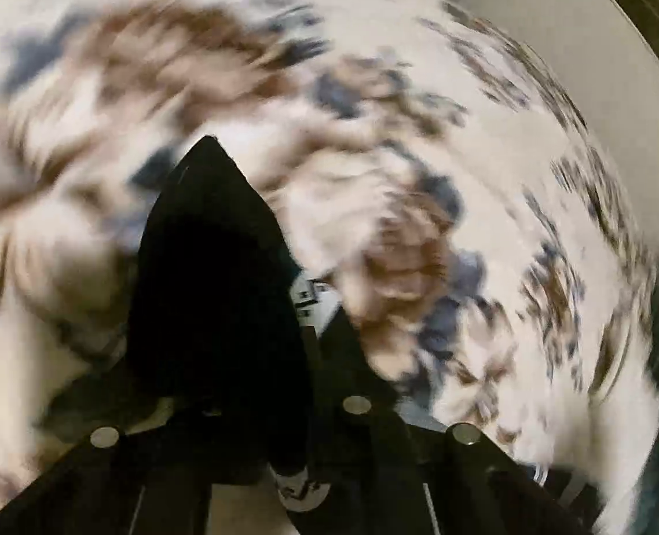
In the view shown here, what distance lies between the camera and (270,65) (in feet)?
0.76

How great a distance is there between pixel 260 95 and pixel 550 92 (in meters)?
0.86

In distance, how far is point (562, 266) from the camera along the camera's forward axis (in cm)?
35.8

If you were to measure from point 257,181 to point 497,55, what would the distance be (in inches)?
25.13

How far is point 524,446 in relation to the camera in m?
0.23

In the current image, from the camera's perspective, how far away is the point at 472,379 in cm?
22.1

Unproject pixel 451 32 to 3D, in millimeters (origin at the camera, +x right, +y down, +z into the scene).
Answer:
(212, -368, 458)

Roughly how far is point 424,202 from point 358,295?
9.8 centimetres

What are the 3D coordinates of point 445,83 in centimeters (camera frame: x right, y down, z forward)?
(13.7, -20.1, 34.6)

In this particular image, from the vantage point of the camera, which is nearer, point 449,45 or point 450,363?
point 450,363

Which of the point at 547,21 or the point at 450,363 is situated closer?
the point at 450,363

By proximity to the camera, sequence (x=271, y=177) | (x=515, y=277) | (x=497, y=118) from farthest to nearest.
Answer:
(x=497, y=118), (x=515, y=277), (x=271, y=177)

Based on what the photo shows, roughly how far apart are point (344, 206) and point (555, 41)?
1.47 meters

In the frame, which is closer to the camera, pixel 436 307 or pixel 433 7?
pixel 436 307

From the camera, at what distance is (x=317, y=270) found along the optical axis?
0.635 feet

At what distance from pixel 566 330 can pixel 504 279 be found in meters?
0.14

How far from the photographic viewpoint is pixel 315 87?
245 millimetres

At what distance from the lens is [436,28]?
429mm

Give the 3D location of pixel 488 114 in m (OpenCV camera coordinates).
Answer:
(0.204, -0.183, 0.381)

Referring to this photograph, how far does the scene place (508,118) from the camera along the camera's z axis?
16.55 inches

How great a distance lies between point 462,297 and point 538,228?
18.3cm

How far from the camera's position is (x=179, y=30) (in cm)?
20.2

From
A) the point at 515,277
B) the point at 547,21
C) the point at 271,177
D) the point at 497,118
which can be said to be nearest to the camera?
the point at 271,177
